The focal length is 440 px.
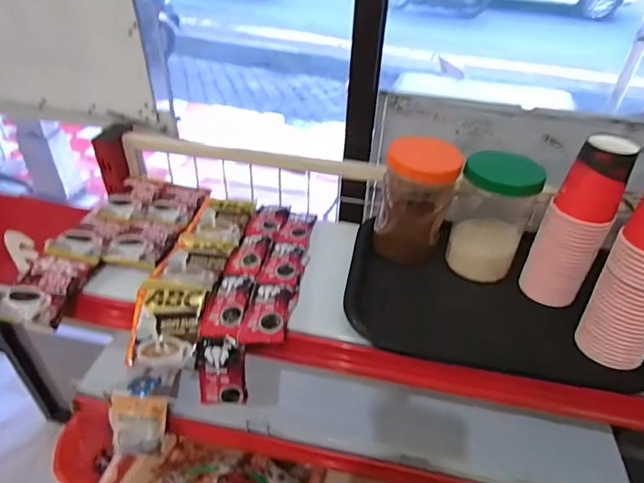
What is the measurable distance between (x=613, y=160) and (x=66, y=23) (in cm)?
80.7

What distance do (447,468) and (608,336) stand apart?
12.53 inches

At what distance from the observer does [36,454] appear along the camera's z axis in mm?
1502

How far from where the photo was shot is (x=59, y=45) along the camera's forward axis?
0.737m

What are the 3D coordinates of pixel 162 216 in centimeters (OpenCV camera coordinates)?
(-24.6, -3.8, 68.2)

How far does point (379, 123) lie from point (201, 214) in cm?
31.8

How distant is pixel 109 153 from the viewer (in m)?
0.752

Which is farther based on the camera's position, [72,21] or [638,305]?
[72,21]

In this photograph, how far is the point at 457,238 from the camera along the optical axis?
2.079ft

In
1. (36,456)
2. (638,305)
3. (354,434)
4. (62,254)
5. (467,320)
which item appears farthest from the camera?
(36,456)

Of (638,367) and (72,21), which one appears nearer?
(638,367)

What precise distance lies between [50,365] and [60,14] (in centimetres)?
118.0

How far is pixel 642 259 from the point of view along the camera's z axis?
1.473 ft

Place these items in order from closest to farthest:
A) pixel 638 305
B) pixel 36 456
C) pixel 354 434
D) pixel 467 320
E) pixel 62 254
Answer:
1. pixel 638 305
2. pixel 62 254
3. pixel 467 320
4. pixel 354 434
5. pixel 36 456

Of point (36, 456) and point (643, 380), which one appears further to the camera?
point (36, 456)

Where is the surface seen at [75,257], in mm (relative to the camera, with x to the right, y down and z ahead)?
(-330, 22, 593)

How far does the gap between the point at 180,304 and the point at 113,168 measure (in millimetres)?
343

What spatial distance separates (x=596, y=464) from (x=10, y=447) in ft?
5.799

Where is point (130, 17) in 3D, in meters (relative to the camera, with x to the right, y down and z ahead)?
(-0.289, -0.338, 0.669)

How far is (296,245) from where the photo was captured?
25.17 inches

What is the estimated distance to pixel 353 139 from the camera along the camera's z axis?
70.9 cm

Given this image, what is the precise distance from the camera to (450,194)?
1.881ft

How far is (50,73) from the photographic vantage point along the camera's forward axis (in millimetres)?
759
